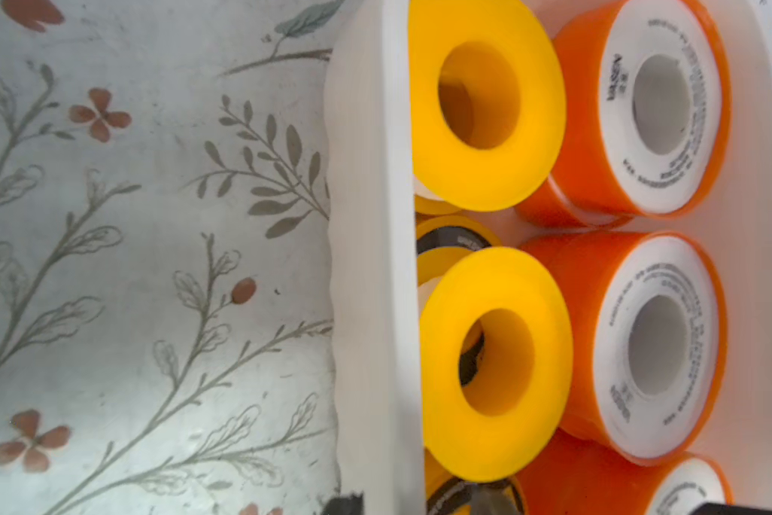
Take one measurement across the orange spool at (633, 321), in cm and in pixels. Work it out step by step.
True span: about 7.1 cm
Opposite edges: (613, 232), (664, 459)
Span in pixels = sqrt((664 - 613)^2 + (459 - 232)^2) = 233 px
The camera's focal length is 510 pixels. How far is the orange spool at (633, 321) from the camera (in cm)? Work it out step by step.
Depth = focal length * true span / span in pixels = 510 * 7.1 / 233 = 15.5 cm
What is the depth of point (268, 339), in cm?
15.0
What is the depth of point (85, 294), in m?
0.127
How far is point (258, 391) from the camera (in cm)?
14.8
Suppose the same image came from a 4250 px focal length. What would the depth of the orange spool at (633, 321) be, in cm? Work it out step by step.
Depth = focal length * true span / span in pixels = 4250 * 7.1 / 233 = 129.5 cm
